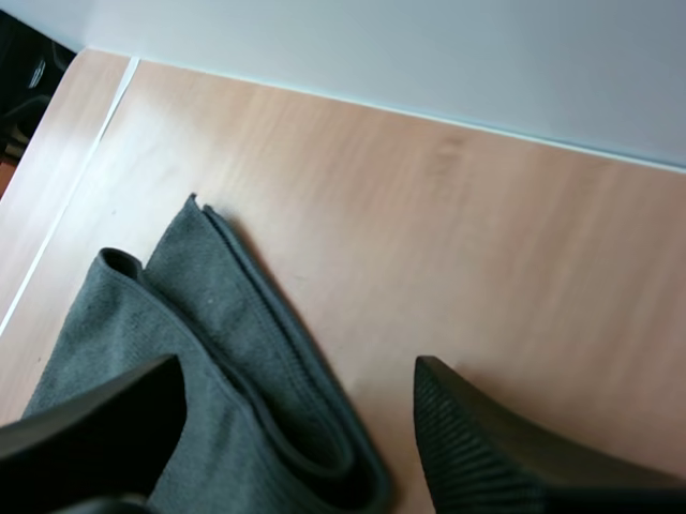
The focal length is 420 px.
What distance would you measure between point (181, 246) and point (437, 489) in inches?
6.04

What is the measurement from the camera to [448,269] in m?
0.13

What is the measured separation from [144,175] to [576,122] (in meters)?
0.26

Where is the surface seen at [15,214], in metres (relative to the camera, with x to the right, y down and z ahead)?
(-0.371, -0.052, 0.459)

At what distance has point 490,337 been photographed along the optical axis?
0.374 ft

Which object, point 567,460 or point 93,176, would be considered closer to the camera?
point 567,460

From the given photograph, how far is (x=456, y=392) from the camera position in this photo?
0.288 feet

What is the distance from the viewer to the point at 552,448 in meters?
0.07

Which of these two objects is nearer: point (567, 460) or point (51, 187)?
point (567, 460)

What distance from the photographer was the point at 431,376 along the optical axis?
10.0 cm

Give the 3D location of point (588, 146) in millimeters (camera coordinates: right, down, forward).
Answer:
(64, -30, 109)

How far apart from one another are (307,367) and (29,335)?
30.4 centimetres

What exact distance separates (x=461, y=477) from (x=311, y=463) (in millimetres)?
67

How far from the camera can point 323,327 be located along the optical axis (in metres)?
0.15

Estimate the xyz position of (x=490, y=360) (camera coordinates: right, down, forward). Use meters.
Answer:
(0.039, 0.027, 0.112)

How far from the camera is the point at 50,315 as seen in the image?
0.32 metres

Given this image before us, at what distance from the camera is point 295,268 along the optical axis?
0.17m

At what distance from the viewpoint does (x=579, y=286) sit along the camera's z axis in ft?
0.34

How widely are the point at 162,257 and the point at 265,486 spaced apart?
11.5 cm

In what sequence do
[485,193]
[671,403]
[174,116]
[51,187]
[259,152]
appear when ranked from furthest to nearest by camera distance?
[51,187] → [174,116] → [259,152] → [485,193] → [671,403]

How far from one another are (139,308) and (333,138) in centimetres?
11.2

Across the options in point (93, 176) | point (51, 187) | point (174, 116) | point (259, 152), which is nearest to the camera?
point (259, 152)

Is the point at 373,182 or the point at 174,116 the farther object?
the point at 174,116
